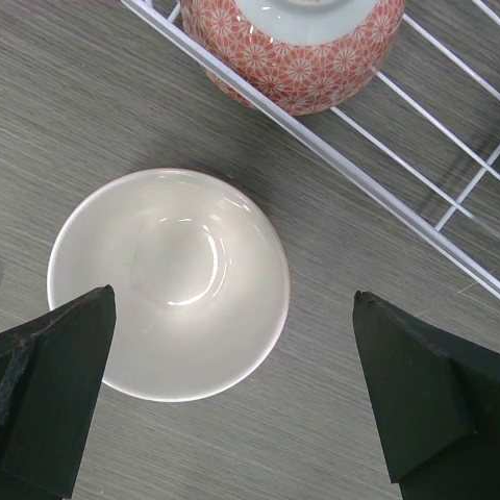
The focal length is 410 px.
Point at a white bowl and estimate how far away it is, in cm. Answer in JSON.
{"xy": [189, 252], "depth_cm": 25.0}
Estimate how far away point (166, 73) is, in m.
0.235
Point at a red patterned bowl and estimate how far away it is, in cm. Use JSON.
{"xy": [308, 52], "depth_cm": 17.7}
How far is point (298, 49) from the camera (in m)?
0.177
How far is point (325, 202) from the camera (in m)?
0.255
